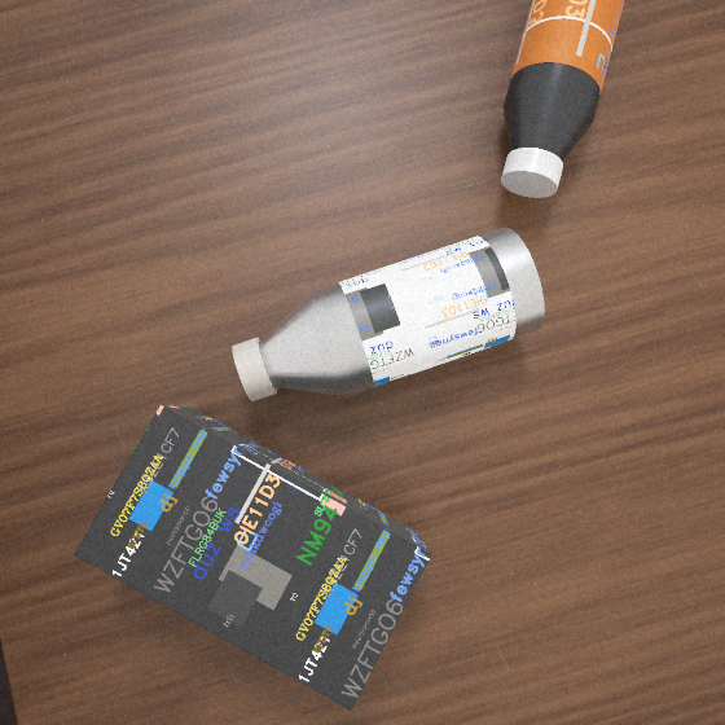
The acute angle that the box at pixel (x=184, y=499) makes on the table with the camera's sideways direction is 29°.
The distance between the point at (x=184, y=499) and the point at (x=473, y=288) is 16.3 cm.
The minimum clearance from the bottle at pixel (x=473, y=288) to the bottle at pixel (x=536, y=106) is 3.0 cm.
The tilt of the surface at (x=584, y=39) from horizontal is 10°.
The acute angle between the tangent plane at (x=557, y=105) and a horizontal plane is 23°.
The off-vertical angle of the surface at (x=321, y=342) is 64°.
